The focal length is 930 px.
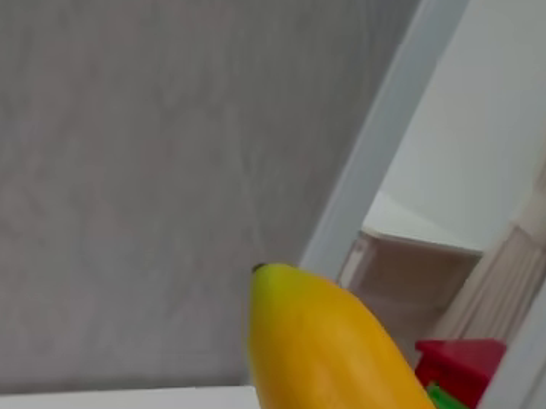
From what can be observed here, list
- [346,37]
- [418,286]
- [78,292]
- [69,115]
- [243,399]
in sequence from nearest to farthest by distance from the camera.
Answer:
[69,115]
[78,292]
[346,37]
[243,399]
[418,286]

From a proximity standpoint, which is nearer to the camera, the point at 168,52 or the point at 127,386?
the point at 168,52

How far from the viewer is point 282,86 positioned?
734mm

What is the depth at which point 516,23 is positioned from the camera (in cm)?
196.7

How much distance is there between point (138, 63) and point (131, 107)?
0.105 feet

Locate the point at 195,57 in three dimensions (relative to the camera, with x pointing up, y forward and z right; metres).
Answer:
(0.104, 0.657, -0.054)

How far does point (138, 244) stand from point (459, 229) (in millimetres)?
1427

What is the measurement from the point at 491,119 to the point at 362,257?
0.46 metres

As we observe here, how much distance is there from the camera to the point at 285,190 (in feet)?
2.61

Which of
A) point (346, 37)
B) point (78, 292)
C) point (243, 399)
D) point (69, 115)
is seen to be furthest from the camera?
point (243, 399)

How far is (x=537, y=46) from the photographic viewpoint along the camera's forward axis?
195.0 cm

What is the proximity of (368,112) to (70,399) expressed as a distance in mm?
354

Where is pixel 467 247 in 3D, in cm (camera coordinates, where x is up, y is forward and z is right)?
(-9.2, 197.8, 40.9)

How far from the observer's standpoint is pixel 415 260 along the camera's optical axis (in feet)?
6.19

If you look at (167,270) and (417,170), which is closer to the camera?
(167,270)

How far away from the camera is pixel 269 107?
73.5 cm

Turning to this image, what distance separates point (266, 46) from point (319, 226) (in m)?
0.21

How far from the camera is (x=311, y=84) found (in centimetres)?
75.9

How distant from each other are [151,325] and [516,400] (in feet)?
3.29

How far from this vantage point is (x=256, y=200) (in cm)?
77.6

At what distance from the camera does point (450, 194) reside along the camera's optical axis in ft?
6.73

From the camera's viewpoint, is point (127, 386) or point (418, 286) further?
point (418, 286)

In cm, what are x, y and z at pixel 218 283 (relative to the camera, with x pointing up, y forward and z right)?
(-6.7, 79.0, -4.6)
